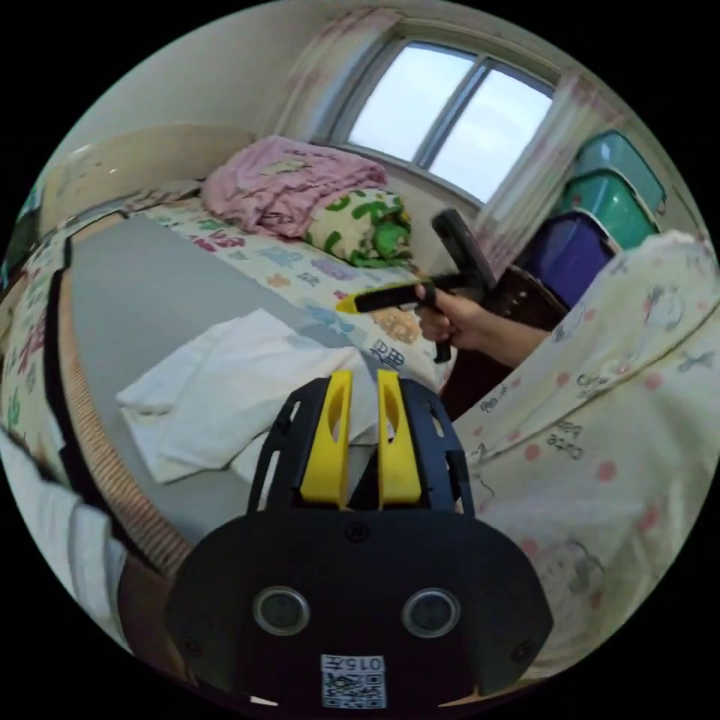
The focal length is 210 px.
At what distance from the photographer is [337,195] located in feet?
3.464

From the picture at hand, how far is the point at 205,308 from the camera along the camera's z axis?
0.480 meters

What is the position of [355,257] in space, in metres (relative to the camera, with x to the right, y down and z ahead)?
(-0.037, -0.623, 1.099)

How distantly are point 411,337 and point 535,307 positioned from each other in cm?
68.5

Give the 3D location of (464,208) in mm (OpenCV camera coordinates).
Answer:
(897, -1391, 1397)

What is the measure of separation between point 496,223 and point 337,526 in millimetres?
1894

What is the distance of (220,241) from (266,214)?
1.196 feet

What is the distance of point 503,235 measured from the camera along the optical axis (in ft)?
3.860

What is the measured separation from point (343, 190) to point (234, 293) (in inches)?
42.45

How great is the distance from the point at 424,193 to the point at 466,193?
37.4 cm

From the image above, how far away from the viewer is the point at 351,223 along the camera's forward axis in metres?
1.028

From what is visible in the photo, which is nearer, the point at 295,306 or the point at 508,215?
the point at 295,306

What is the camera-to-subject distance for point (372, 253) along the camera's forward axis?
128.3 cm

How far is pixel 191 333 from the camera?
0.416 metres

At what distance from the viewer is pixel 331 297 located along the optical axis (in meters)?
0.782

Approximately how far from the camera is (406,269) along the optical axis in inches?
61.48

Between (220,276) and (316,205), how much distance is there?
2.653 feet

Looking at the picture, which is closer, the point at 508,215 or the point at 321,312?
the point at 321,312

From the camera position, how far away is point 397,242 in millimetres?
1366

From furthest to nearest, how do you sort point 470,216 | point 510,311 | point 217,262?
point 470,216, point 510,311, point 217,262

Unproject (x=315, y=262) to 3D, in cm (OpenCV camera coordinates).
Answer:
(-22.9, -52.3, 95.5)

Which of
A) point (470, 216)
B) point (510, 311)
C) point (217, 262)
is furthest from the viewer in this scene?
point (470, 216)

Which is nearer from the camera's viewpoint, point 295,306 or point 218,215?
point 295,306
